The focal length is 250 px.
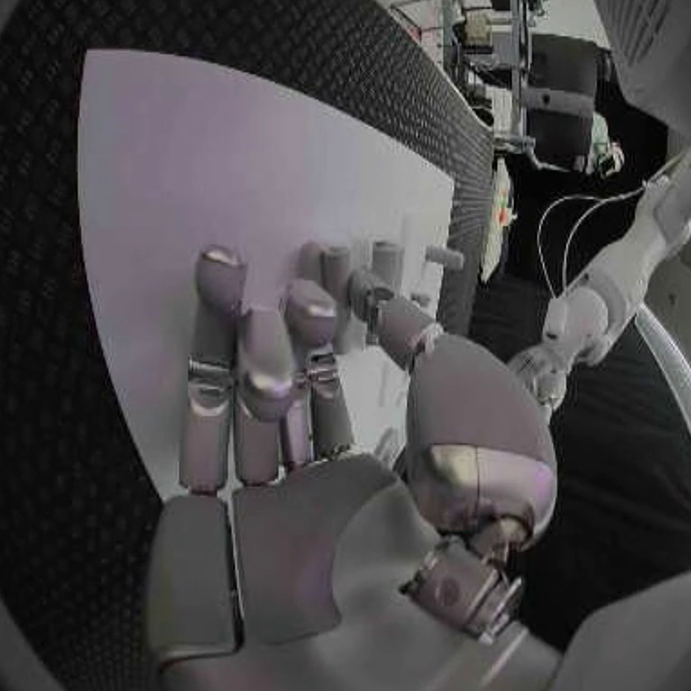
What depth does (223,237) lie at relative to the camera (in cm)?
9.5

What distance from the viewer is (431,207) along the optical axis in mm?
251

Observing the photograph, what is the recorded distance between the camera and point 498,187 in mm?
1025

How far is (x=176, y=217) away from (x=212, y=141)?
29 mm

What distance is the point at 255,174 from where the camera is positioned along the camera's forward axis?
0.317 feet

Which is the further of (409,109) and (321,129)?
(409,109)

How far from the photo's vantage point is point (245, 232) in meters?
0.102

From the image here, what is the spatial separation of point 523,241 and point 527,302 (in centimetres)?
52.1

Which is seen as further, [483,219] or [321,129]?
[483,219]

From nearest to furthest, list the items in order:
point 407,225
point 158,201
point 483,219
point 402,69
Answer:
point 158,201, point 402,69, point 407,225, point 483,219

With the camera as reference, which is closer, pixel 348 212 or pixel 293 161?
pixel 293 161

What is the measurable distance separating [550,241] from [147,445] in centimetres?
257.0

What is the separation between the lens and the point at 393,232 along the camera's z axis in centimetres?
20.0

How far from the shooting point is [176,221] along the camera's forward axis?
7.8cm

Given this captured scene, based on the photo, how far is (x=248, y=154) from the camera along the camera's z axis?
9.1 centimetres

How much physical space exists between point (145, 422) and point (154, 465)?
0.022 meters

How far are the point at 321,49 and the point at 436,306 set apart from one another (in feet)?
1.044

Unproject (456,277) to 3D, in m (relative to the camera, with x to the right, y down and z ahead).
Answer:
(0.210, -0.100, 0.421)

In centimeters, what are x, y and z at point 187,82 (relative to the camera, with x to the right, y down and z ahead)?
(-6.3, -7.9, 6.0)

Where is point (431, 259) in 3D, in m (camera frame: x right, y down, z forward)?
(0.095, -0.076, 0.252)

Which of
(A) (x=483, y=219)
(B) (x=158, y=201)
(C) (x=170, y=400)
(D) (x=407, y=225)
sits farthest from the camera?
(A) (x=483, y=219)

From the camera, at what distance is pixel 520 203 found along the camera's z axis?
1690 mm

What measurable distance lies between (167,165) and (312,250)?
8.5 cm
